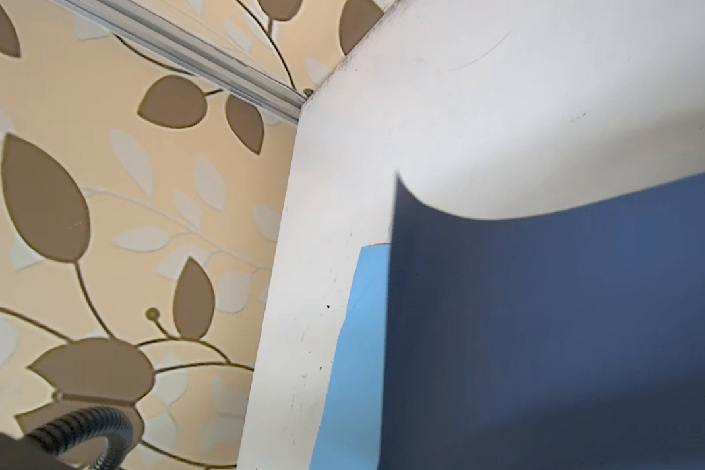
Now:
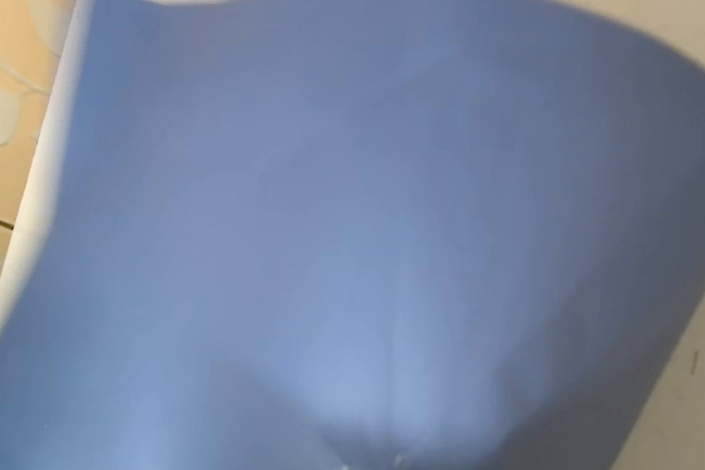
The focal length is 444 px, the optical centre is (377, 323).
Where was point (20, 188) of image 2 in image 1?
[255, 340]
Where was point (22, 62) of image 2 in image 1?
[251, 251]
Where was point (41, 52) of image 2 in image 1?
[261, 241]
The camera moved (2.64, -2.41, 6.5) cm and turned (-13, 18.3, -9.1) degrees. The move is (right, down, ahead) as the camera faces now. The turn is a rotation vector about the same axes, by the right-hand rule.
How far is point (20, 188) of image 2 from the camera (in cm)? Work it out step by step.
Match in image 1: (255, 340)
Lens distortion: small, but non-square pixels can throw off triangulation
Depth by eye ~ 50.6 cm
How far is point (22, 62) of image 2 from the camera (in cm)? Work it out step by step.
Match in image 1: (251, 251)
Lens distortion: small, but non-square pixels can throw off triangulation
Depth by eye ~ 48.5 cm
